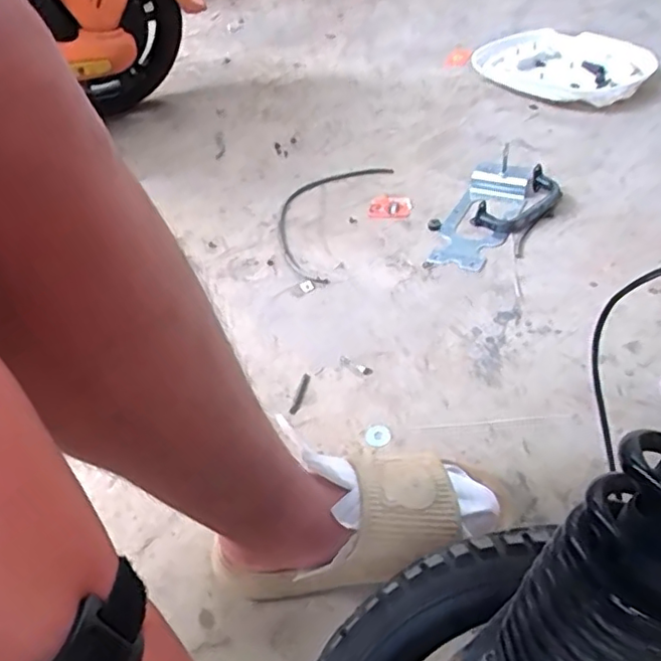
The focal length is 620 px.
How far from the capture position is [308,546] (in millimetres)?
493

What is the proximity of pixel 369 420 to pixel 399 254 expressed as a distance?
12.72 inches

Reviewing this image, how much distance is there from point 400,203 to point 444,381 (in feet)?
1.254

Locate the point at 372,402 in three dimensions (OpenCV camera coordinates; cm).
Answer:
(5.0, 8.5, 72.4)

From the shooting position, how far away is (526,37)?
136.4cm

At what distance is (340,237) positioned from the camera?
0.984m

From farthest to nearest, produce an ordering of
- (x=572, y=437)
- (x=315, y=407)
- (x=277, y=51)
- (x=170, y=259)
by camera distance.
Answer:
(x=277, y=51)
(x=315, y=407)
(x=572, y=437)
(x=170, y=259)

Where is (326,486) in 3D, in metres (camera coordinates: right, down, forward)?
(-0.003, 0.135, 0.533)

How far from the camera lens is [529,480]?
617mm

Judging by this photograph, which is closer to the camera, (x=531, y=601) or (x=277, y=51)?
(x=531, y=601)

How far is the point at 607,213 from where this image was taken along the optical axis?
37.00 inches

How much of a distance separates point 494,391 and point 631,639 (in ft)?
1.893

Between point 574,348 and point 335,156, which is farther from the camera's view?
point 335,156

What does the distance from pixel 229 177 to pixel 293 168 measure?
123 mm

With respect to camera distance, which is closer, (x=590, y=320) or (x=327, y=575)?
(x=327, y=575)

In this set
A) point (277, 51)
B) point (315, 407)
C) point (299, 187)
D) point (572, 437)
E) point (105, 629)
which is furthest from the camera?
point (277, 51)

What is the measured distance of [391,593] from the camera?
0.410 meters

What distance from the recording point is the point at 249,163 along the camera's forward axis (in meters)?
1.209

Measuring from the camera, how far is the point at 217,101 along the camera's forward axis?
1.442 m

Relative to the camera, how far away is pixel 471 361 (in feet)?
2.532

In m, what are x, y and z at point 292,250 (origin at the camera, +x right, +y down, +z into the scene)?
(-0.059, -0.124, 0.959)

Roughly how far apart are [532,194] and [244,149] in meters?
0.588

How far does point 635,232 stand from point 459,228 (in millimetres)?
259
